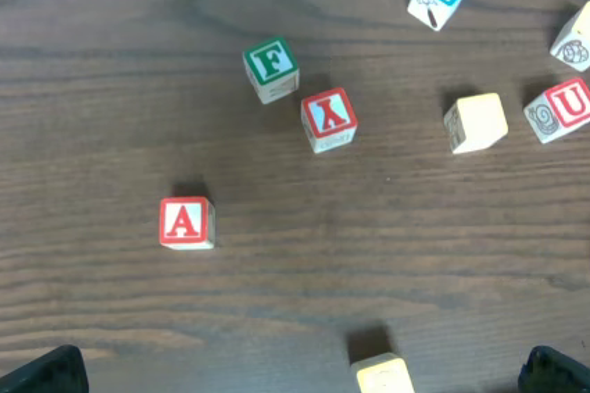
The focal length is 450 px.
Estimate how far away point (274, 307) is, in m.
0.308
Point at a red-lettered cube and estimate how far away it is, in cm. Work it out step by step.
Position in the image: (188, 220)
Edges: (160, 223), (214, 223)
Apparent size = 214 - 160 = 54 px
Actual size: about 3.4 cm
Distance = focal length * actual size / apparent size = 450 * 3.4 / 54 = 28.3 cm
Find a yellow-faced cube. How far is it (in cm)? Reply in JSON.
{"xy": [382, 371], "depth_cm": 27.3}
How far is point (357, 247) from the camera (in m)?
0.316
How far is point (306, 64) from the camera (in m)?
0.341
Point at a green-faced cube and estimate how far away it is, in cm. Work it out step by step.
Position in the image: (271, 64)
Edges: (259, 44), (285, 94)
Apparent size = sqrt((285 - 259)^2 + (94 - 44)^2) = 56 px
Actual size: about 3.9 cm
Distance = focal length * actual size / apparent size = 450 * 3.9 / 56 = 31.3 cm
